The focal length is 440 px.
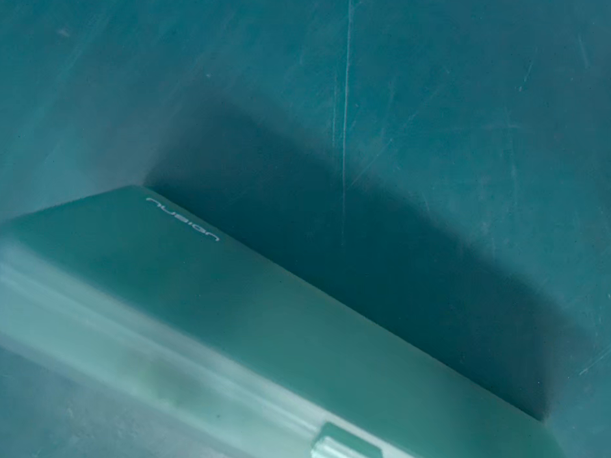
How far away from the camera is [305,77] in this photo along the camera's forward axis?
0.535ft

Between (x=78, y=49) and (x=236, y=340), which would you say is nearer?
(x=236, y=340)

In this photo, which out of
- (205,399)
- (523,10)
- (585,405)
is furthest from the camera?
(585,405)

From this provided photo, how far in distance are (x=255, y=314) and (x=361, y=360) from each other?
0.038m

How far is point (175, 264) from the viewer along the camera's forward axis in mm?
141

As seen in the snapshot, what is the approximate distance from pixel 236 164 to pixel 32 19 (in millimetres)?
77

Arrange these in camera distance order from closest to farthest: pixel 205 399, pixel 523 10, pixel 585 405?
pixel 205 399
pixel 523 10
pixel 585 405

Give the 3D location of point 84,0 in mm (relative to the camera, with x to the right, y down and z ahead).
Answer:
(-70, -71, 169)

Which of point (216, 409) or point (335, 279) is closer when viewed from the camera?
point (216, 409)

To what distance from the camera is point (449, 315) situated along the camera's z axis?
0.563 ft

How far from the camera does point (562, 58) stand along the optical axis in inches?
5.82

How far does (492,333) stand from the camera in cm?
17.1

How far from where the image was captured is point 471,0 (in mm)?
150

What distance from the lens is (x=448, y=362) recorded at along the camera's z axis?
0.577 ft

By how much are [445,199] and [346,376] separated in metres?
0.075

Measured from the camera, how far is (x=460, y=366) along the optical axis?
0.175 meters

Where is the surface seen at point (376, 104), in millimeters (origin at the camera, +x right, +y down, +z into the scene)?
(27, -43, 161)

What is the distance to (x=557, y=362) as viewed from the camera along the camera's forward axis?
169 mm

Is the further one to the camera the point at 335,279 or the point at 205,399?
the point at 335,279

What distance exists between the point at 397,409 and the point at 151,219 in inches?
3.86

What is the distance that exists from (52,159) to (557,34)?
187 millimetres

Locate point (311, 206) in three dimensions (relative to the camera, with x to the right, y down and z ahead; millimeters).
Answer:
(4, -8, 171)
